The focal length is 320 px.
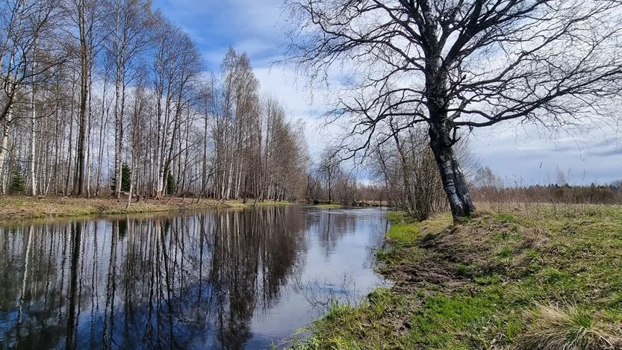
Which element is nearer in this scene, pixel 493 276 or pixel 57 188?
pixel 493 276

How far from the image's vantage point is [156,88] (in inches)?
1070

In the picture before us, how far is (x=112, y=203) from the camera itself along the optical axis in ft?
70.7

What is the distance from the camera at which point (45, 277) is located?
5.83 meters

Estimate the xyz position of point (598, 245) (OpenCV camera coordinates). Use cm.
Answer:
(463, 115, 544)

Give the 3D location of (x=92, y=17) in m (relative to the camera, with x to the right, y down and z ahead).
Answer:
(-14.72, -10.54, 20.88)

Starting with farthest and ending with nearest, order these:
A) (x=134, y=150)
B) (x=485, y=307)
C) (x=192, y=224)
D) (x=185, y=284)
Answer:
(x=134, y=150), (x=192, y=224), (x=185, y=284), (x=485, y=307)

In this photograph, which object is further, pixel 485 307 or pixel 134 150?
pixel 134 150

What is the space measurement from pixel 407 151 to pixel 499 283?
42.3 ft

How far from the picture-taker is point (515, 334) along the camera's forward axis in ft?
10.2

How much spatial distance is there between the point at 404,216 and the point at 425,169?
769 centimetres

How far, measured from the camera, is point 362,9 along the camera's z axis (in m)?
9.54

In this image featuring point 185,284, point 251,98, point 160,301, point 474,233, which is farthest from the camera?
point 251,98

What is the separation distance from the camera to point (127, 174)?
3893 cm

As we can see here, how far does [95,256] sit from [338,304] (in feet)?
21.8

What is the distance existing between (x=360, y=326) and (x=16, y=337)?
13.5 feet

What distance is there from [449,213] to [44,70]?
70.7 ft

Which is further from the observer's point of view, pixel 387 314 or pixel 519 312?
pixel 387 314

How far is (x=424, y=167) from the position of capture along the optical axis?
16337mm

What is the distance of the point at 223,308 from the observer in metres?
5.18

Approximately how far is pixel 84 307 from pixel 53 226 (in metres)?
10.8

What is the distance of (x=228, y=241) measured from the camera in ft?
39.7

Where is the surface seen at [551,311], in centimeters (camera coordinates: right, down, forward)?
(216, 124, 299)
